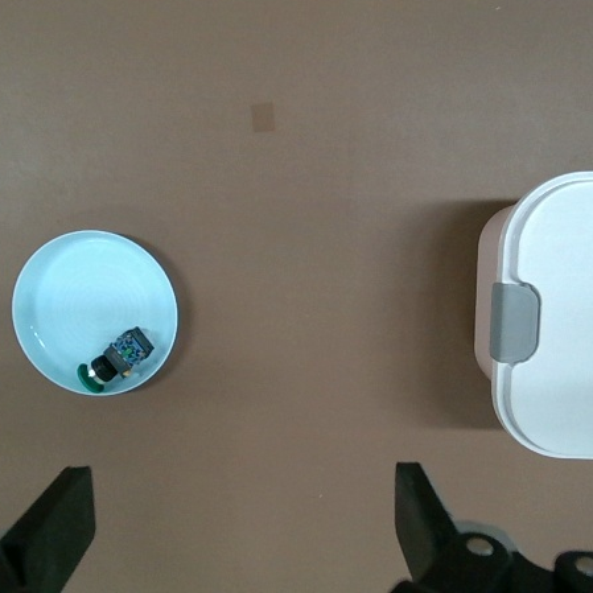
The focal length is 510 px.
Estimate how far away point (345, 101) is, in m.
0.543
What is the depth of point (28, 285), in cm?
56.8
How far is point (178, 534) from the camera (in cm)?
61.2
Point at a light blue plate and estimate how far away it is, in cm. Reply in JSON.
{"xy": [93, 285], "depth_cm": 57.4}
